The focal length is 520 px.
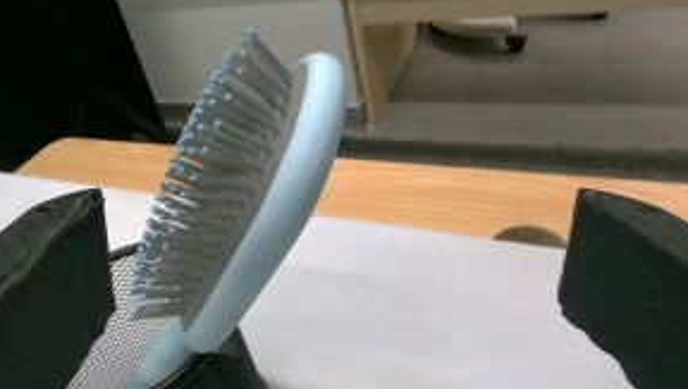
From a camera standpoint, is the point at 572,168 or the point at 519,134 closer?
the point at 572,168

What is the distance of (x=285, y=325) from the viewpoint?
1.047ft

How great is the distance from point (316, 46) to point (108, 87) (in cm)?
61.1

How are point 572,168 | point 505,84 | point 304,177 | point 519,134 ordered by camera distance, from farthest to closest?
point 505,84
point 519,134
point 572,168
point 304,177

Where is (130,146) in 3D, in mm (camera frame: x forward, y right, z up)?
(563, -242, 54)

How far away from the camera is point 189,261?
155 mm

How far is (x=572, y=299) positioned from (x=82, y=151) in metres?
0.58

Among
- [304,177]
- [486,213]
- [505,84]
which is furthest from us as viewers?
[505,84]

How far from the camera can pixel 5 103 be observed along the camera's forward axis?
131.6 cm

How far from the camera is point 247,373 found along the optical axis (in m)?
0.24

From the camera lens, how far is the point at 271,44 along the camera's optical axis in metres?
1.48

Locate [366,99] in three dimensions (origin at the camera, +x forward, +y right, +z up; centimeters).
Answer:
(155.2, 6.3, 28.5)

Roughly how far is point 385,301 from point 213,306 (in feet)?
0.59

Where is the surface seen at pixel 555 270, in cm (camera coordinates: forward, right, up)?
(32.1, 12.3, -4.5)

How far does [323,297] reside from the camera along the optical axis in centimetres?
33.2

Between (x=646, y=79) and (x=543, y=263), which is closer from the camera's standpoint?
(x=543, y=263)

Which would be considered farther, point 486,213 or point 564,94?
point 564,94

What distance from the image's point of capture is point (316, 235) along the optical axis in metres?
0.38

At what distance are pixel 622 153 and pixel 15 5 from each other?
162.0 cm

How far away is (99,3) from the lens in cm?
133.2

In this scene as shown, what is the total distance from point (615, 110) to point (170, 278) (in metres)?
1.56

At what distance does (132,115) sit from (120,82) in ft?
0.37

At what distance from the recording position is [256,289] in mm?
155
